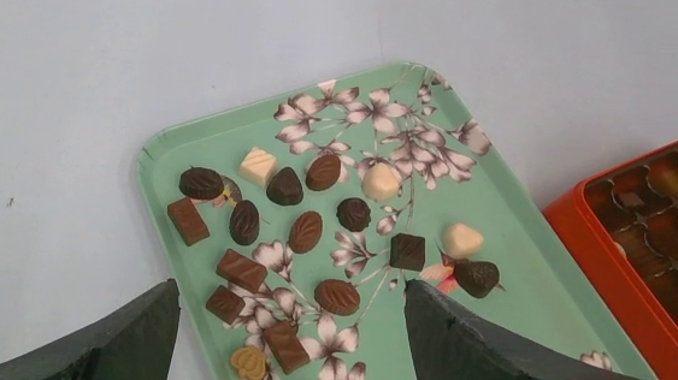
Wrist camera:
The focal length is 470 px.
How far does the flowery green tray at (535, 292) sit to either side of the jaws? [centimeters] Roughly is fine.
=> Right: 20 centimeters
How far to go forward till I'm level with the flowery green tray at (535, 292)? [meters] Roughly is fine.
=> 0.13 meters
